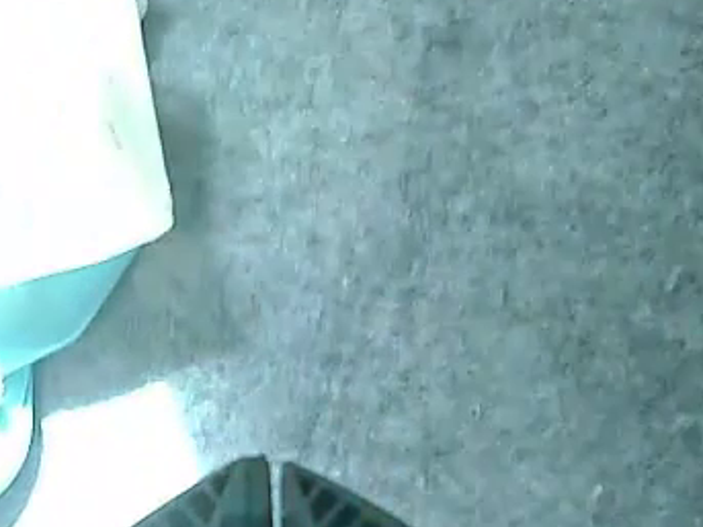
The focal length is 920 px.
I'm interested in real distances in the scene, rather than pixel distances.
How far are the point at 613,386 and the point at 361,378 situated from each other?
0.079 meters

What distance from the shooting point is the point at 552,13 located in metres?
0.317

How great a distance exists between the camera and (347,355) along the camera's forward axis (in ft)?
0.977

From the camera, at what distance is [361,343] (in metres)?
0.298

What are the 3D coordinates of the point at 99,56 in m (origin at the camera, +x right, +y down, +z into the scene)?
(-0.068, -0.056, 0.254)

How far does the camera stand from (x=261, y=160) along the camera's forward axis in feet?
1.024

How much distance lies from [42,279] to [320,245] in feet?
0.290

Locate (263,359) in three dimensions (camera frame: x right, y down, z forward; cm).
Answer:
(-2.9, 3.1, 29.9)

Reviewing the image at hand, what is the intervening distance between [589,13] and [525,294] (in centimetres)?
9.7

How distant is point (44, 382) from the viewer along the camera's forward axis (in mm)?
302

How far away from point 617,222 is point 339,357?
10.0 cm

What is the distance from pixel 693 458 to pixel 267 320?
5.54 inches

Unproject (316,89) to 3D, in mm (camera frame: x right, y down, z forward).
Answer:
(-12, -58, 316)

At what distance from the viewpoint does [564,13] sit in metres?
0.317

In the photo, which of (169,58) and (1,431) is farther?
(169,58)

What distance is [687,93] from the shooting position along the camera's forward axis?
1.016 ft

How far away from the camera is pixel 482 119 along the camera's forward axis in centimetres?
31.1

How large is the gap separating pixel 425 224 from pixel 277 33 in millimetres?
83

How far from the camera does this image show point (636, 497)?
28.6 centimetres

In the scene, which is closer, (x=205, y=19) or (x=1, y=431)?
(x=1, y=431)
